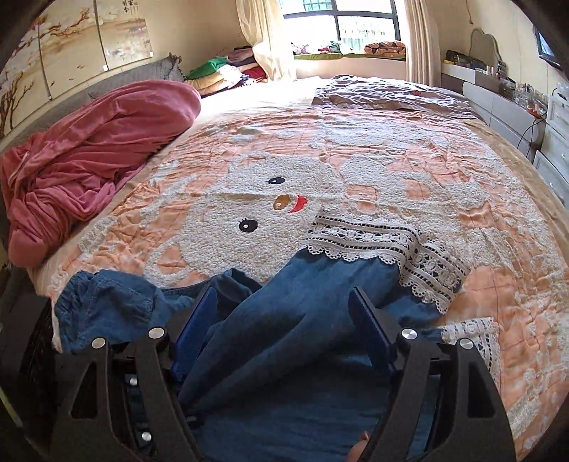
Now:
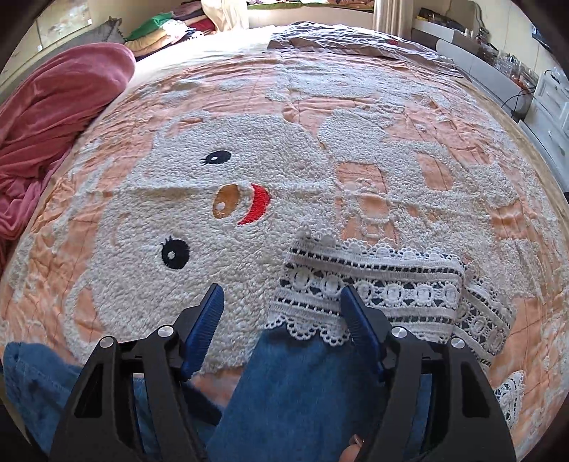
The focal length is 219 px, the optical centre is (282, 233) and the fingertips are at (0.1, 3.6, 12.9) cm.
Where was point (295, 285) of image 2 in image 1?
[315, 231]
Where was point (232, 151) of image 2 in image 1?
[286, 178]
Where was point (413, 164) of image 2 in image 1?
[400, 185]
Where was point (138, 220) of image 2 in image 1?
[223, 209]
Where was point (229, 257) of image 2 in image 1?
[281, 226]
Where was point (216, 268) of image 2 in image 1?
[273, 231]
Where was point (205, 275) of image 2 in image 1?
[266, 234]
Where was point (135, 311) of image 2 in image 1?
[216, 253]
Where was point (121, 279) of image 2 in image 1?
[208, 238]
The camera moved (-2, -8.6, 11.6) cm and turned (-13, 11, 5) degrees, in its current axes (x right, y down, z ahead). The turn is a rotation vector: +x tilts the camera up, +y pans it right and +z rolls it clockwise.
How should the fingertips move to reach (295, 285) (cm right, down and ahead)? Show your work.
Same point in image 1: (315, 231)
Lens distortion: small
Without the rotation = (315, 231) rotated by (13, -11, -5) degrees = (270, 179)
Disparity in y = 179 - 285 = -106 px
Pixels from centre = 179 - 233 = -54 px
Depth = (focal length × move down - pixels from centre × move ahead) / disparity = (219 × (-8.6) - (-54) × 11.6) / (-106) = (-1883.4 - (-626.4)) / (-106) = -1257 / (-106) = 11.9 cm
Right of the camera = (x - centre x) × depth / focal length = (295 - 282) × 11.9 / 219 = 0.7 cm
Down from the camera = (y - centre y) × depth / focal length = (285 - 233) × 11.9 / 219 = 2.8 cm
Offset = (right, down, depth) - fingertips = (0.7, 2.8, 11.9) - (0.1, 3.6, 12.9) = (0.6, -0.8, -1.0) cm
Would the fingertips close on that exact spot? maybe
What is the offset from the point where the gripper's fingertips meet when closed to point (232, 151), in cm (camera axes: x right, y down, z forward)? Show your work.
Same point in image 1: (286, 178)
Lens distortion: too large to triangulate
Depth by eye ≈ 22.0 cm
Right of the camera ≈ -5.4 cm
Down from the camera ≈ -8.9 cm
Offset = (right, down, depth) - fingertips = (-5.4, -8.9, 22.0) - (0.1, 3.6, 12.9) = (-5.5, -12.5, 9.1) cm
Would the fingertips close on that exact spot? no
